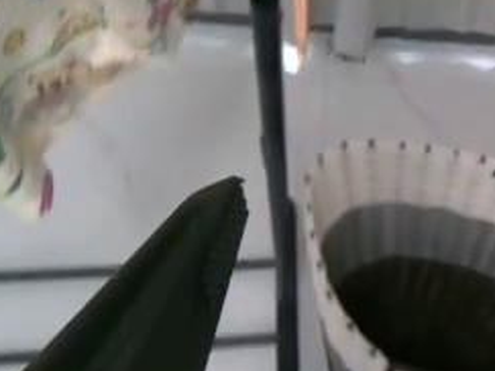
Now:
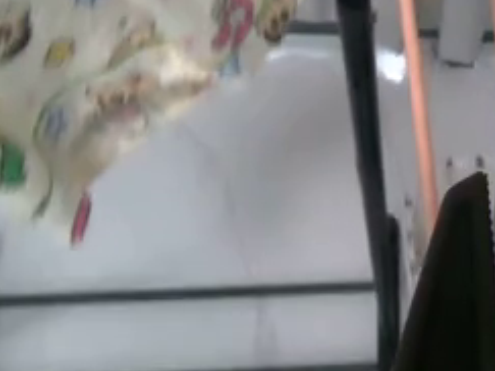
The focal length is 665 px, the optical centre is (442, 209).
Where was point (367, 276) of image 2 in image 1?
[267, 253]
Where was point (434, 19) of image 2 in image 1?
[329, 15]
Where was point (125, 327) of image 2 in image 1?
[19, 305]
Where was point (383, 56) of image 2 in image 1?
[287, 49]
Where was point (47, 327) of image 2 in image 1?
out of view
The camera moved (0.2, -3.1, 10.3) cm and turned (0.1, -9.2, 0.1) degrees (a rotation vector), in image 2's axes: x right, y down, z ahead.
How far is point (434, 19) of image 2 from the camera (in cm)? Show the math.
Match in image 1: (329, 15)
Lens distortion: small
Without the rotation = (329, 15) rotated by (-0.1, 9.2, -0.1) degrees = (437, 19)
Shift in x = 437 - 434 = 3 px, too small to triangulate
Depth ≈ 135.9 cm
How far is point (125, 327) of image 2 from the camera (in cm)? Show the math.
Match in image 1: (19, 305)
Lens distortion: too large to triangulate
Depth ≈ 110.3 cm
